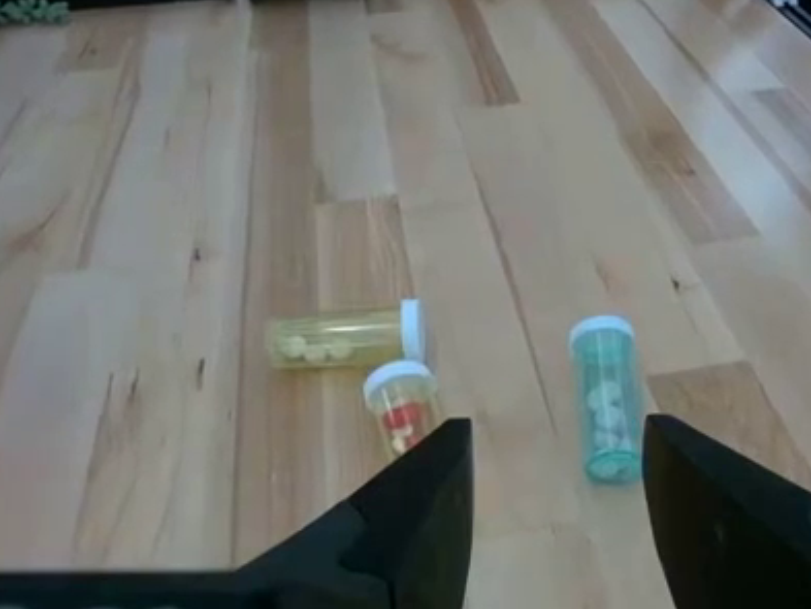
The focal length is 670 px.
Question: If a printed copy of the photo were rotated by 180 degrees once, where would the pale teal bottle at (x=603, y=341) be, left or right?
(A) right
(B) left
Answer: (B) left

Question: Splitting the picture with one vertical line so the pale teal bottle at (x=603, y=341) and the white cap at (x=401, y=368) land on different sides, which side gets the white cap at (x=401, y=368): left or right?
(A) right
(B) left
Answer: (B) left

